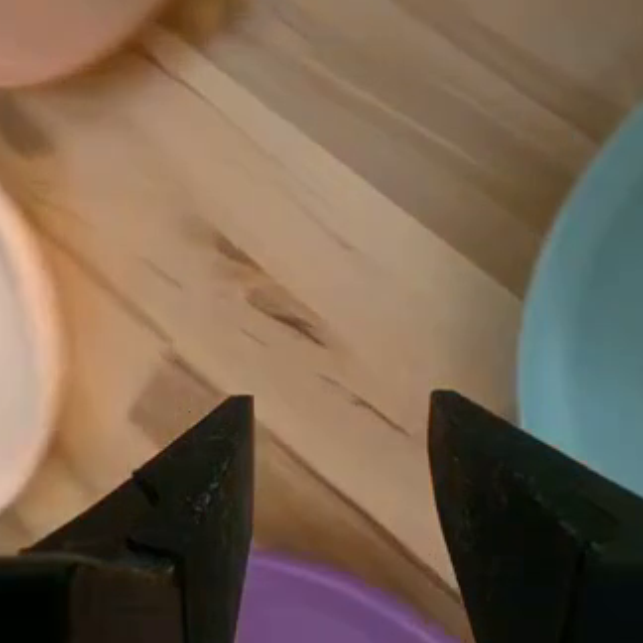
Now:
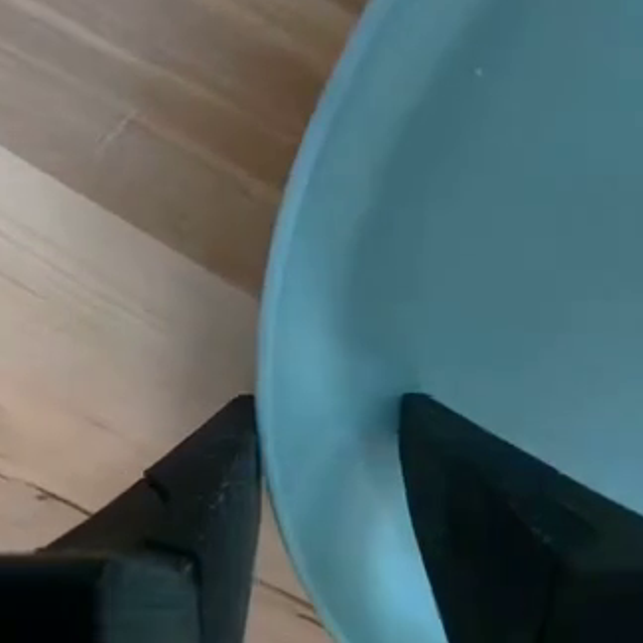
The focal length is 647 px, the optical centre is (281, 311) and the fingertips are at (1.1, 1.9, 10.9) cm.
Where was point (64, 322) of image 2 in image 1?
[403, 298]
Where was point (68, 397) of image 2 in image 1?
[392, 343]
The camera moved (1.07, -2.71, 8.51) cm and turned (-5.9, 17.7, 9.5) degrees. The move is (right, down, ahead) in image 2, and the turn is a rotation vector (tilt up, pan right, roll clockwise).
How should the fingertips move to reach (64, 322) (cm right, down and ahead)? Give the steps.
Match in image 1: (403, 298)
Lens distortion: small
Corrected for the turn = (403, 298) rotated by (5.9, -17.7, -9.5) degrees = (193, 228)
Parallax in x = 193 - 64 = 129 px
Pixels from centre = 193 - 281 = -88 px
Depth = (focal length × move right - pixels from centre × move ahead) / parallax = (647 × 1.07 - (-88) × 8.51) / 129 = (692.29 - (-748.88)) / 129 = 1441.17 / 129 = 11.2 cm
Right of the camera = (x - centre x) × depth / focal length = (64 - 281) × 11.2 / 647 = -3.8 cm
Down from the camera = (y - centre y) × depth / focal length = (322 - 311) × 11.2 / 647 = 0.2 cm
From the fingertips = (right, down, depth) - fingertips = (-3.8, 0.2, 11.2) - (1.1, 1.9, 10.9) = (-4.9, -1.7, 0.3) cm
Would closing now pinch that exact spot? maybe
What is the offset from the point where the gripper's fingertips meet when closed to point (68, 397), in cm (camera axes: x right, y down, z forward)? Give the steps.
Match in image 1: (392, 343)
Lens distortion: small
Corrected for the turn = (392, 343) rotated by (5.9, -17.7, -9.5) degrees = (189, 274)
Parallax in y = 274 - 397 = -123 px
Pixels from centre = 274 - 311 = -37 px
Depth = (focal length × move down - pixels from centre × move ahead) / parallax = (647 × (-2.71) - (-37) × 8.51) / (-123) = (-1753.37 - (-314.87)) / (-123) = -1438.5 / (-123) = 11.7 cm
Right of the camera = (x - centre x) × depth / focal length = (68 - 281) × 11.7 / 647 = -3.9 cm
Down from the camera = (y - centre y) × depth / focal length = (397 - 311) × 11.7 / 647 = 1.6 cm
From the fingertips = (right, down, depth) - fingertips = (-3.9, 1.6, 11.7) - (1.1, 1.9, 10.9) = (-5.0, -0.3, 0.8) cm
Would closing now pinch that exact spot? maybe
